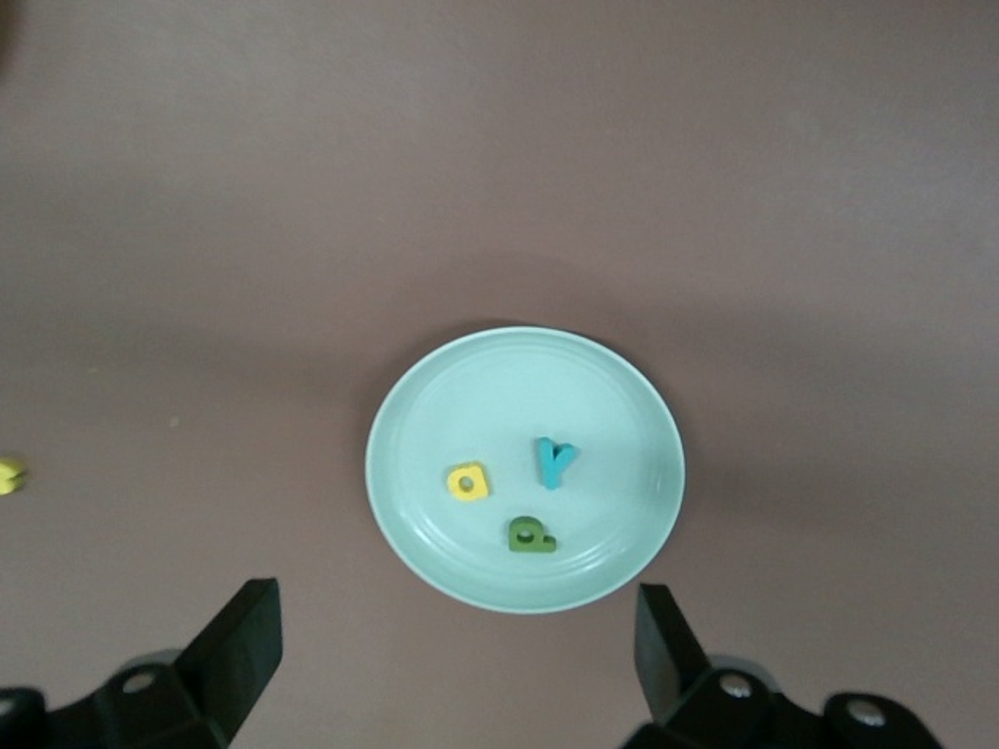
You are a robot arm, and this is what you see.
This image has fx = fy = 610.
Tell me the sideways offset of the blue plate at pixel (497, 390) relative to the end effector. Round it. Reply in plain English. Something like 1cm to the right.
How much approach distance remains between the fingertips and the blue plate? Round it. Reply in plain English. Around 22cm forward.
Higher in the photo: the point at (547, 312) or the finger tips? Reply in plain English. The point at (547, 312) is higher in the photo.
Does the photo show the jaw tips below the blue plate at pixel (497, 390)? Yes.
